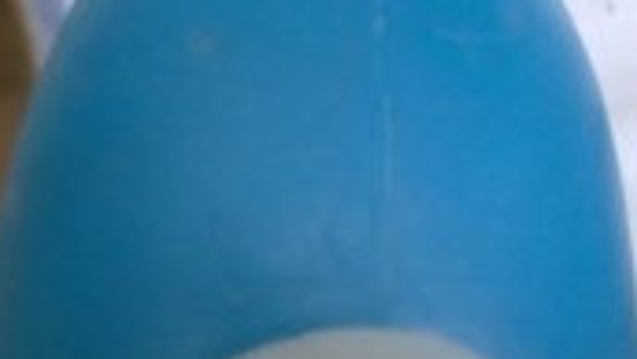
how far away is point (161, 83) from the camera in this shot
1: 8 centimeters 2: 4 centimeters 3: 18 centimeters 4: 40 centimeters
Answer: 1: 8 centimeters
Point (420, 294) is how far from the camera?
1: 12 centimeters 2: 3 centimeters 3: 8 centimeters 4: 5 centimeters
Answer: 3: 8 centimeters
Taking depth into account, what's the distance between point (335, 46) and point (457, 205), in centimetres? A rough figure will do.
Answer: 2 centimeters
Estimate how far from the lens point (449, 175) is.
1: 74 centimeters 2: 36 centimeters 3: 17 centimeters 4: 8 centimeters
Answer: 4: 8 centimeters
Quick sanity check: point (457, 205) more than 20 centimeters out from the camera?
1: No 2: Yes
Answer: 1: No
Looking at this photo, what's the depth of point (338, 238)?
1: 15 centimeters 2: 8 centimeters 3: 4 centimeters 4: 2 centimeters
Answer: 2: 8 centimeters
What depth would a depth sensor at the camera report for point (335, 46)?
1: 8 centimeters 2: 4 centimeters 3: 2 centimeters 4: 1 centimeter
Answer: 1: 8 centimeters
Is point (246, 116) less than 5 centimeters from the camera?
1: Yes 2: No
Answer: 2: No
